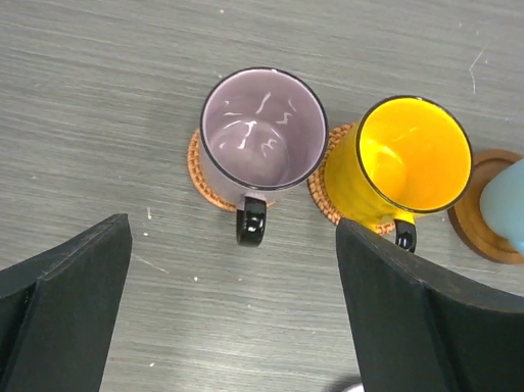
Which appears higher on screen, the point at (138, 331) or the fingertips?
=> The fingertips
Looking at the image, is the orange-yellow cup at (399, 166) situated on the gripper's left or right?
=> Right
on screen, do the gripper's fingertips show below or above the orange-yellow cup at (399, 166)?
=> Below
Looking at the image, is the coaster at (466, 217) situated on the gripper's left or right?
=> Right
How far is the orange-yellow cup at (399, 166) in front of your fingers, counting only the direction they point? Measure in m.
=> 0.154 m
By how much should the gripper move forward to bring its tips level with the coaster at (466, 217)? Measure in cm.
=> 12.2 cm
